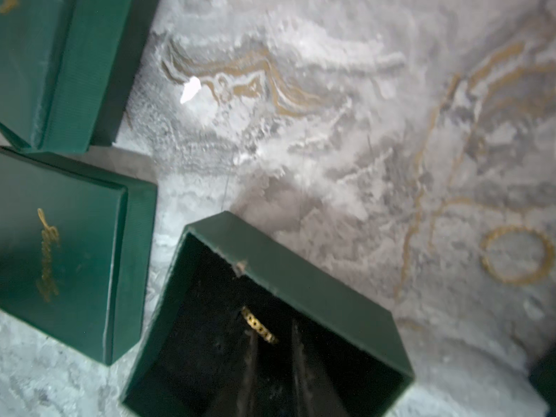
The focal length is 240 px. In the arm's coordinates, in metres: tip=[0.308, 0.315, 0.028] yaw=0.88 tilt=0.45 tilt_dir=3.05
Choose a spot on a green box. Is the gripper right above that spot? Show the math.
Green box: at (73, 214)
Going straight down, the gripper lands at: (287, 315)
Gap right in the picture ≈ -0.095 m
Gap up in the picture ≈ 0.043 m
Picture right, in the arm's axes = (cos(yaw), sin(yaw)) = (cos(0.88), sin(0.88)) = (0.637, 0.771)
Picture up, in the arm's axes = (-sin(yaw), cos(yaw)) = (-0.771, 0.637)
Move = gap right × picture right + gap up × picture up = -0.095 × (0.637, 0.771) + 0.043 × (-0.771, 0.637) = (-0.094, -0.046) m
Target = tip + move = (0.308, 0.315) + (-0.094, -0.046) = (0.214, 0.269) m
Distance to move = √((-0.094)² + (-0.046)²) = 0.105 m
Lined up (within 0.02 m)? 0.105 ≥ 0.02, so no
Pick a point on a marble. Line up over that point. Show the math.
Marble: at (386, 124)
Going straight down, the gripper lands at: (287, 315)
Gap right in the picture ≈ 0.038 m
Gap up in the picture ≈ 0.078 m
Picture right, in the arm's axes = (cos(yaw), sin(yaw)) = (cos(0.88), sin(0.88)) = (0.637, 0.771)
Picture up, in the arm's axes = (-sin(yaw), cos(yaw)) = (-0.771, 0.637)
Move = gap right × picture right + gap up × picture up = 0.038 × (0.637, 0.771) + 0.078 × (-0.771, 0.637) = (-0.036, 0.079) m
Target = tip + move = (0.308, 0.315) + (-0.036, 0.079) = (0.272, 0.394) m
Distance to move = √((-0.036)² + 0.079²) = 0.087 m
Lined up to begin with (within 0.02 m)? 0.087 ≥ 0.02, so no
